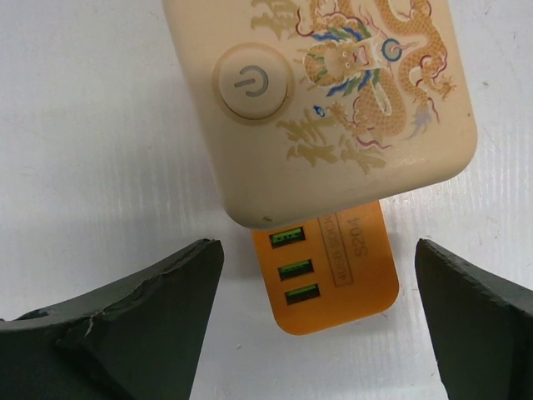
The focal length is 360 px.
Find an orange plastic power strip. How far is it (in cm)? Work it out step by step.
Pixel: (329, 284)
Edges: (266, 286), (391, 255)
Size in pixels = sqrt((391 - 266)^2 + (286 - 255)^2) = 129 px
True size ≈ 4.8 cm
Depth = focal length * true size / size in pixels = 360 * 4.8 / 129 = 13.4 cm
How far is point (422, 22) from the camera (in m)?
0.07
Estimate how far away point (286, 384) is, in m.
0.17
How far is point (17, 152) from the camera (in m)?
0.15
